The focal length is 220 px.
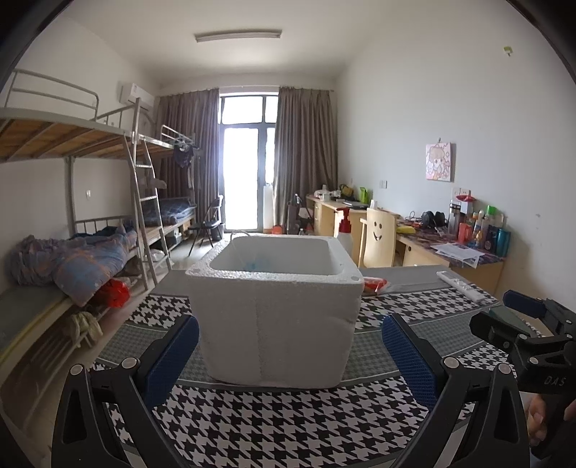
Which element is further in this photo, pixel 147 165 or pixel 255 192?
pixel 255 192

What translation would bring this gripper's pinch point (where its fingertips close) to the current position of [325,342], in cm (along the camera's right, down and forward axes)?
(3.9, 6.4, 9.2)

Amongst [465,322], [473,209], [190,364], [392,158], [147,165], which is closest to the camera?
[190,364]

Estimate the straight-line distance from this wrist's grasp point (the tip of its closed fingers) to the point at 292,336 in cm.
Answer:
10.4

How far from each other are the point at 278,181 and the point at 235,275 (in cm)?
368.9

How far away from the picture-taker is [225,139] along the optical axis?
11.629 ft

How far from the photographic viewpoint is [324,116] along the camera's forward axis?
11.298ft

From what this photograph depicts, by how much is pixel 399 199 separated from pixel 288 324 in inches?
83.89

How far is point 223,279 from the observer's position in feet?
0.654

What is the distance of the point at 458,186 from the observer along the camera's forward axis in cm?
116.9

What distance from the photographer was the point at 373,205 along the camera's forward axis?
1.995 metres

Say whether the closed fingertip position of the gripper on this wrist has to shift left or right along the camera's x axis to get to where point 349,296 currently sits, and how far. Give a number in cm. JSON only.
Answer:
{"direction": "right", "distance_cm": 5.7}

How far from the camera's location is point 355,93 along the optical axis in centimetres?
261.0

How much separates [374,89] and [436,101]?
1.207 meters

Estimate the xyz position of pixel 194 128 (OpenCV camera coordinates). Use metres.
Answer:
(-1.679, -2.157, 3.219)

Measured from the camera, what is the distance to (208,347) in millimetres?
228

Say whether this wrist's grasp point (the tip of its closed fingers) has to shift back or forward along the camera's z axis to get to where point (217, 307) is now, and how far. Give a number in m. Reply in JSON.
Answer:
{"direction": "forward", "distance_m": 0.079}

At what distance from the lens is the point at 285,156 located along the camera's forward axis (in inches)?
141.30

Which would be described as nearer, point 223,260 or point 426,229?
point 223,260

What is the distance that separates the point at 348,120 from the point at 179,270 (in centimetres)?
345.2

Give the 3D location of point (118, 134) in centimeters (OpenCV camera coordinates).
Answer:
(-137.8, -93.2, 119.4)

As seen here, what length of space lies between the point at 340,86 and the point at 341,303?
4265 mm

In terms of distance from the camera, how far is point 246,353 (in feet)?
0.749

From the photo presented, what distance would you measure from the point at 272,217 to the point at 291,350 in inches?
152.54

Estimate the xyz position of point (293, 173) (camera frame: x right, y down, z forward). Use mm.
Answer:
(70, -1337, 3695)

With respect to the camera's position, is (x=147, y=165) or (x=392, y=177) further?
(x=392, y=177)

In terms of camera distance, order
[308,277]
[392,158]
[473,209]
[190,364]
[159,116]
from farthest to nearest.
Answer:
[159,116], [392,158], [473,209], [190,364], [308,277]
